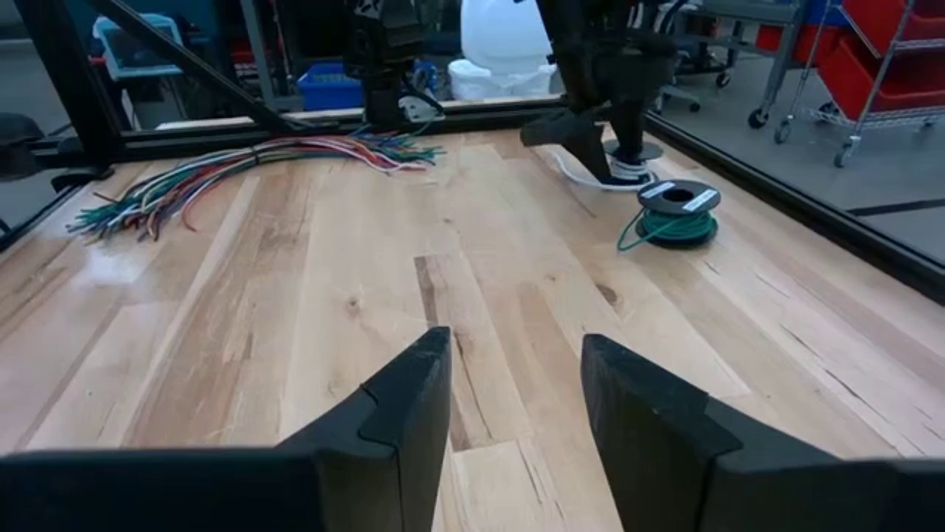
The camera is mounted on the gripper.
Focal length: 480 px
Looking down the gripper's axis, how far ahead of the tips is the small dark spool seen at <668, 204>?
The small dark spool seen at <668, 204> is 29.6 cm ahead.
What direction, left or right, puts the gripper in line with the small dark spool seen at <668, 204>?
The small dark spool seen at <668, 204>? right.
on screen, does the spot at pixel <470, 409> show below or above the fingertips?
In the image, the spot at pixel <470, 409> is below the fingertips.
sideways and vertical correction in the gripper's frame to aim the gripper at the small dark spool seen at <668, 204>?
The alignment correction needed for the small dark spool seen at <668, 204> in gripper coordinates is 14.9 cm to the right and 3.4 cm down.
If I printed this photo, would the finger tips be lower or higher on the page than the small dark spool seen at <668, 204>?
In the photo, the finger tips appear lower than the small dark spool seen at <668, 204>.
